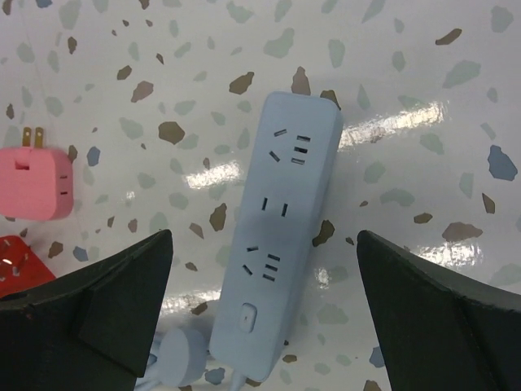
Which way, right or left in the image, would the strip be shoved if the adapter were pushed straight into it?
right

Reading the photo right to left like a line of Arabic text, do you come to the adapter before or after the photo's centre?
after

